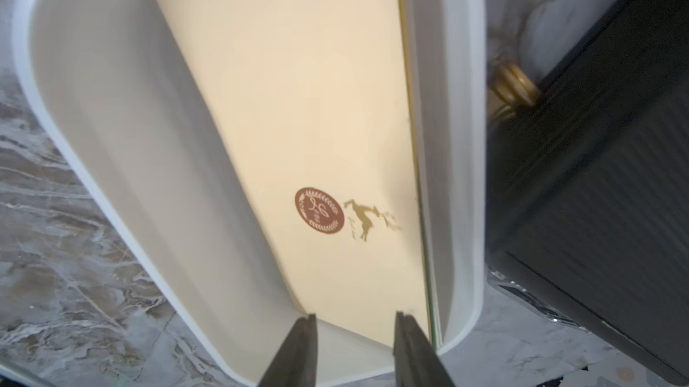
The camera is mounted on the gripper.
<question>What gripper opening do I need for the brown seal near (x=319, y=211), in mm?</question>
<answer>30</answer>
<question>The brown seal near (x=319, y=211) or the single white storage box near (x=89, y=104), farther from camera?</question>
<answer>brown seal</answer>
